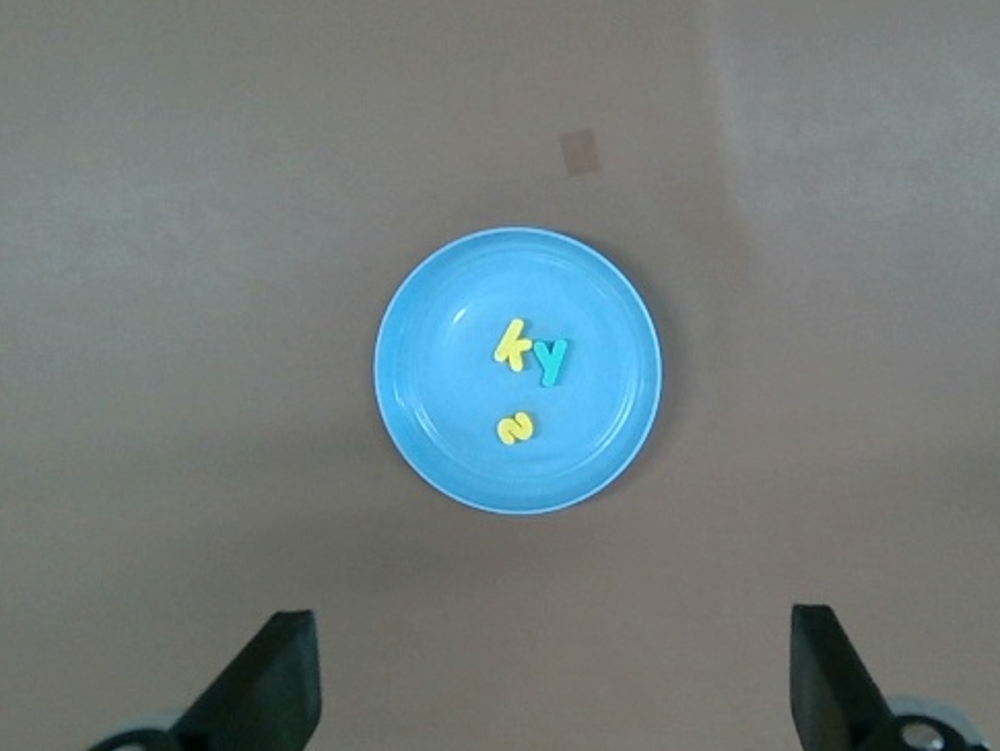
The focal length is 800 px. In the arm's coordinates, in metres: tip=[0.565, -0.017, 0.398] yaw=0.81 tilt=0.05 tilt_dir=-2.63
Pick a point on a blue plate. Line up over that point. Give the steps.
Blue plate: at (438, 415)
Spot straight below the gripper: (621, 367)
Error right in the picture ≈ -0.130 m
Error up in the picture ≈ -0.033 m
Picture right, in the arm's axes = (cos(yaw), sin(yaw)) = (cos(0.81), sin(0.81)) = (0.689, 0.724)
Picture up, in the arm's axes = (-sin(yaw), cos(yaw)) = (-0.724, 0.689)
Move = error right × picture right + error up × picture up = -0.130 × (0.689, 0.724) + (-0.033) × (-0.724, 0.689) = (-0.066, -0.117) m
Goal = tip + move = (0.565, -0.017) + (-0.066, -0.117) = (0.499, -0.134) m
Length of the move = √((-0.066)² + (-0.117)²) = 0.134 m
Lined up to begin with (within 0.02 m)? 0.134 ≥ 0.02, so no
